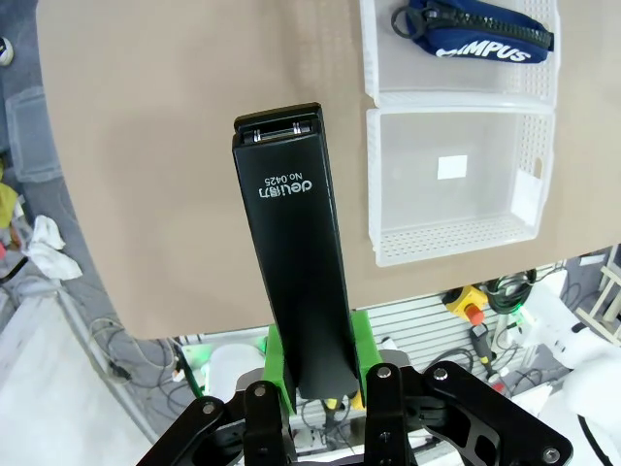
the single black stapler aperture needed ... 27 millimetres.
